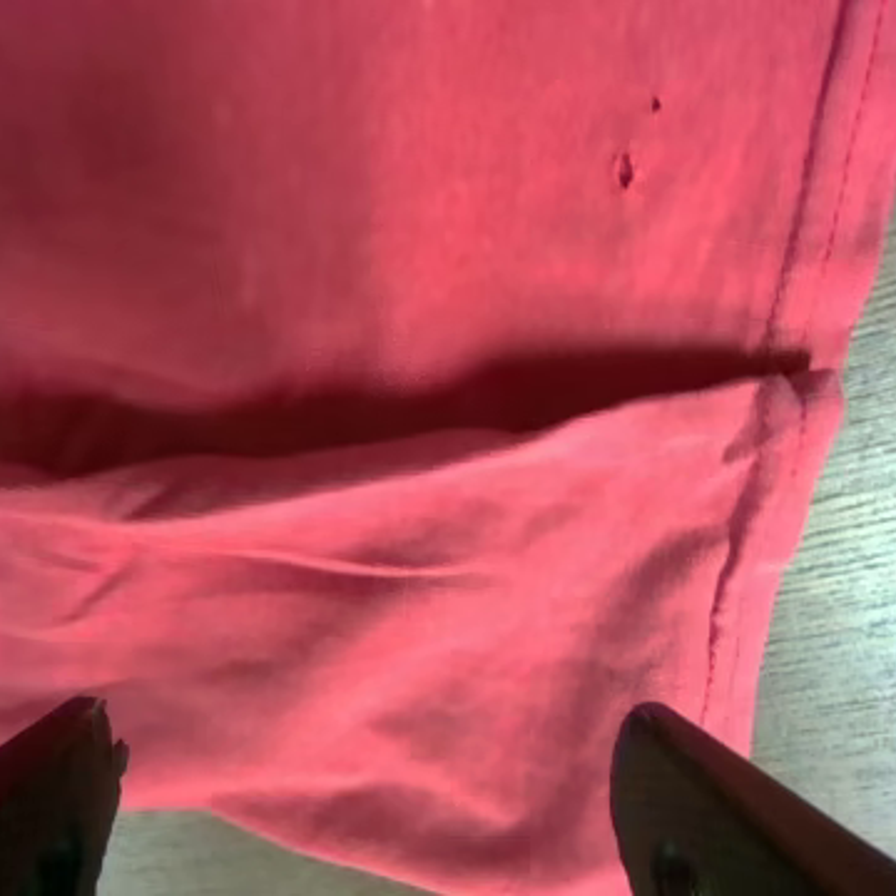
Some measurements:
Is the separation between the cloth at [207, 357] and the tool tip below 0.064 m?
no
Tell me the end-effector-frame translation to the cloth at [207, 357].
left by 0.031 m; up by 0.020 m; forward by 0.081 m
